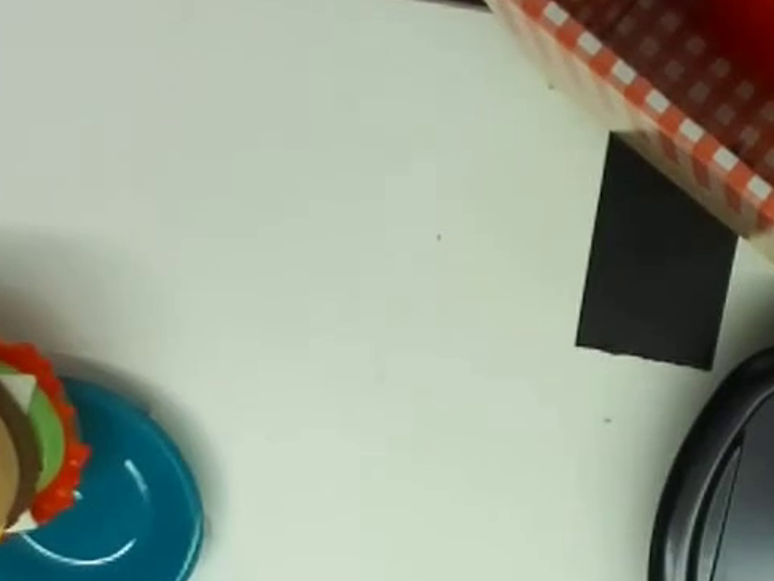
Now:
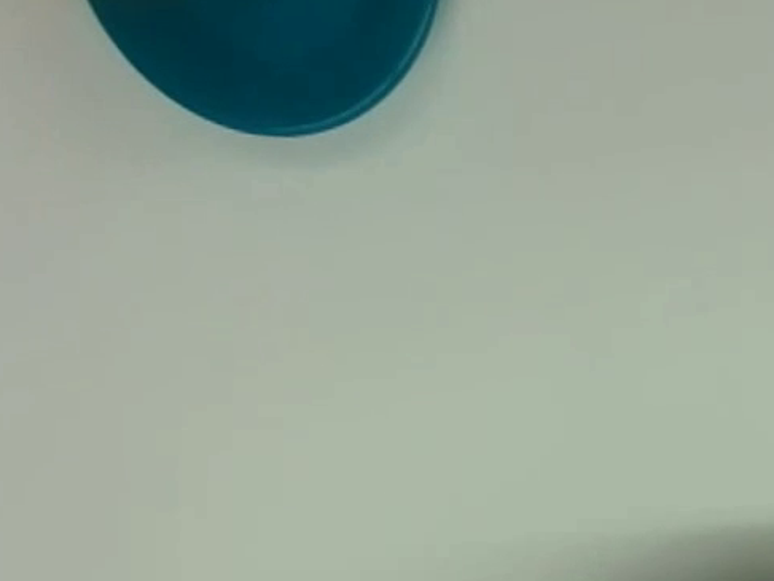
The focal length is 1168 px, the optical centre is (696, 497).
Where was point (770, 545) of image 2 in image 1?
out of view
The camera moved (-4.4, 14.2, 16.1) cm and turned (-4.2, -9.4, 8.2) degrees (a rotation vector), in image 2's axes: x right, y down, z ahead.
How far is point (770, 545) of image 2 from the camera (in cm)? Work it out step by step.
Same point in image 1: out of view, so can't triangulate
Depth ~ 37.6 cm
